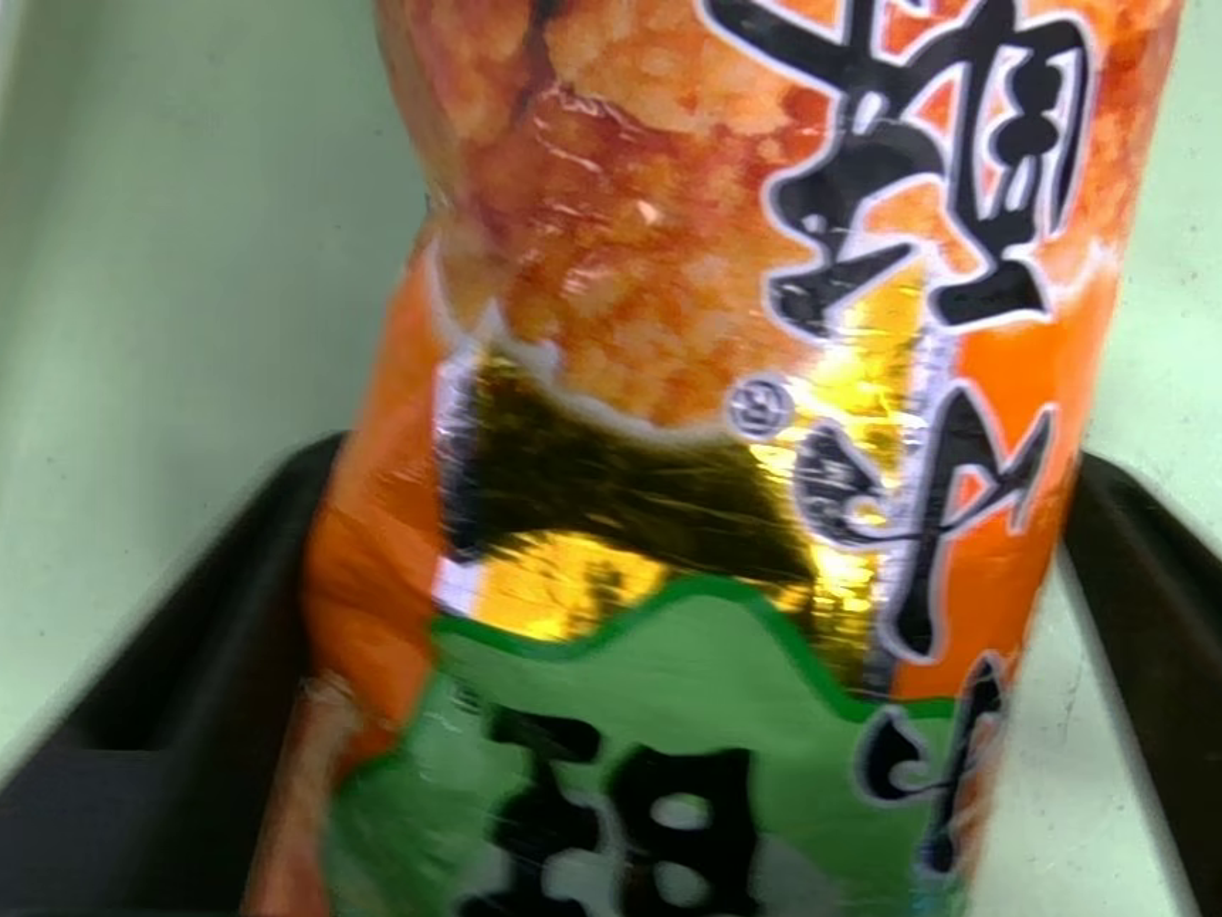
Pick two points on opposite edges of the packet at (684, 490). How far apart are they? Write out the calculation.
True span ≈ 6.3 cm
Endpoints: (348, 443), (1054, 543)
Apparent span = sqrt((1054 - 348)^2 + (543 - 443)^2) = 713 px
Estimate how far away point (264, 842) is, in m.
0.086
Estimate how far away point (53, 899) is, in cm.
6.1
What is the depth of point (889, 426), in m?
0.071
